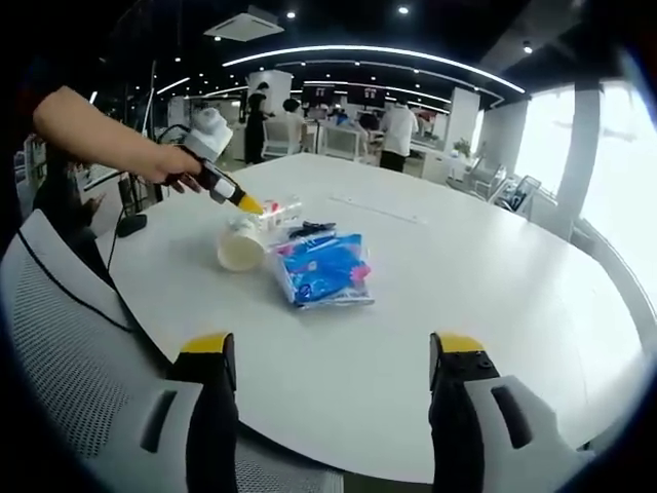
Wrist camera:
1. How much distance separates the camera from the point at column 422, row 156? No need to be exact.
about 284cm
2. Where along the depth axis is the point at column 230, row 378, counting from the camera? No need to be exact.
about 8cm
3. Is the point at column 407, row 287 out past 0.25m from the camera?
yes
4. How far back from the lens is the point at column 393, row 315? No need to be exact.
about 29cm
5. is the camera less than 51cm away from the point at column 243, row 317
yes
